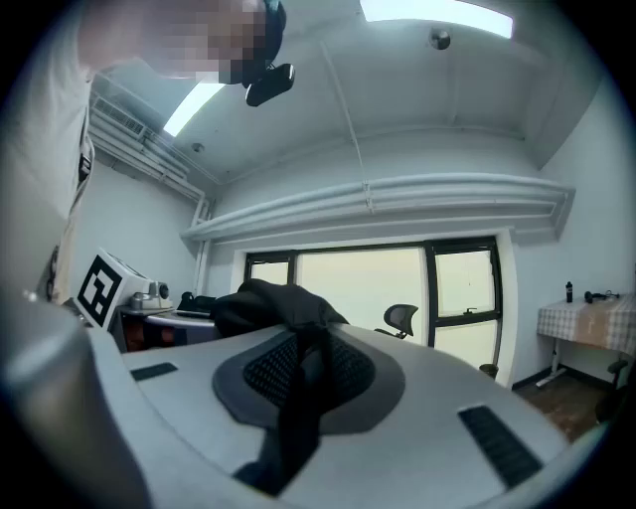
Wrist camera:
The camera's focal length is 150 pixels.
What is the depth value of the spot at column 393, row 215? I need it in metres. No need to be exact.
roughly 1.4 metres

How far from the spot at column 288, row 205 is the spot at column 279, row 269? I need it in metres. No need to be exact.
roughly 1.1 metres

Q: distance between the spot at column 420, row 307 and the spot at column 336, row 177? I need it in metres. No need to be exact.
roughly 1.7 metres

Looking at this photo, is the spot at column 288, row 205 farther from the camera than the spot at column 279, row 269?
no

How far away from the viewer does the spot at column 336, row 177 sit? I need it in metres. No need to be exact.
roughly 1.6 metres

